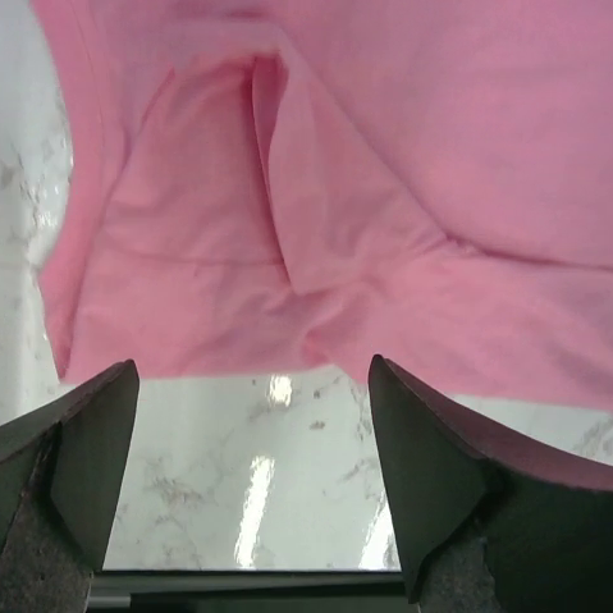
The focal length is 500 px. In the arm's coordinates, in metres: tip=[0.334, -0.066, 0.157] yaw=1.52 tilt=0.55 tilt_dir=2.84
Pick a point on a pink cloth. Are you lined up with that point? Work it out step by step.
Pink cloth: at (339, 182)
Going straight down, the gripper lands at: (215, 253)
Offset right in the picture ≈ 0.070 m
Offset up in the picture ≈ 0.039 m
Picture right, in the arm's axes = (cos(yaw), sin(yaw)) = (cos(1.52), sin(1.52)) = (0.051, 0.999)
Picture up, in the arm's axes = (-sin(yaw), cos(yaw)) = (-0.999, 0.051)
Move = offset right × picture right + offset up × picture up = 0.070 × (0.051, 0.999) + 0.039 × (-0.999, 0.051) = (-0.035, 0.072) m
Target = tip + move = (0.334, -0.066) + (-0.035, 0.072) = (0.299, 0.006) m
Length of the move = √((-0.035)² + 0.072²) = 0.080 m
Lined up (within 0.02 m)? 0.080 ≥ 0.02, so no
